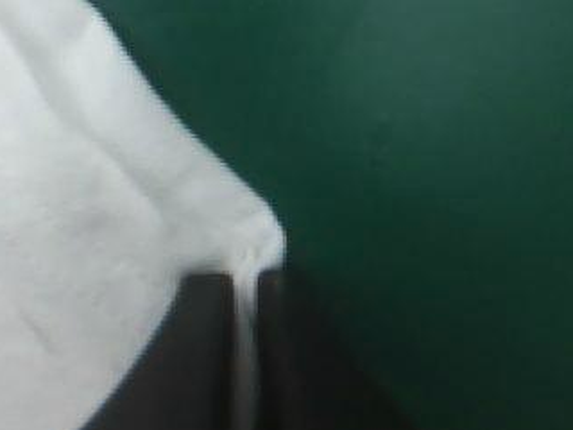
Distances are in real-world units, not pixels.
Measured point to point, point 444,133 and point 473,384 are three centimetres apart.
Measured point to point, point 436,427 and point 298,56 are five centimetres apart.
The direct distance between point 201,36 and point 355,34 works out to two centimetres.
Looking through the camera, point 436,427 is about twelve centimetres away.
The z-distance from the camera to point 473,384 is eleven centimetres.
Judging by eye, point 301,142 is ten centimetres from the camera.
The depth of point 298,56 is ten centimetres.
